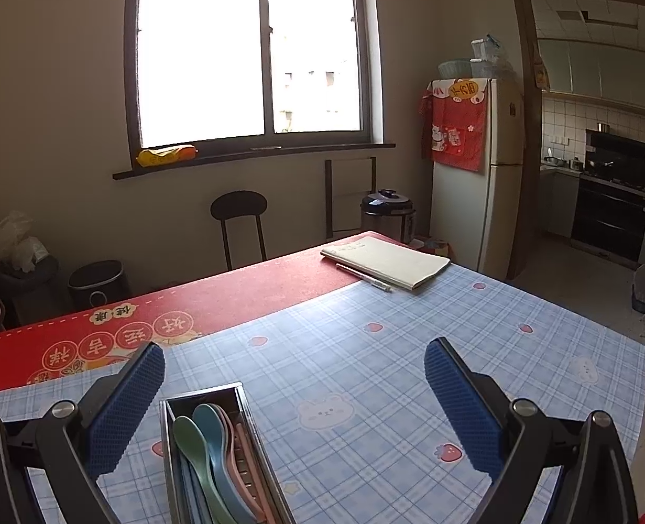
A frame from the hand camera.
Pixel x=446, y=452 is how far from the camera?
roughly 283 mm
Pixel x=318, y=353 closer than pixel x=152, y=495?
nope
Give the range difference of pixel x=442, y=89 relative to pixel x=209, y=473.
roughly 1474 mm
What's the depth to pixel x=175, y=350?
roughly 442 mm
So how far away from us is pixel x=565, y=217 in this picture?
roughly 2783 mm
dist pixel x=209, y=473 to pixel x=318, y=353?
roughly 240 mm
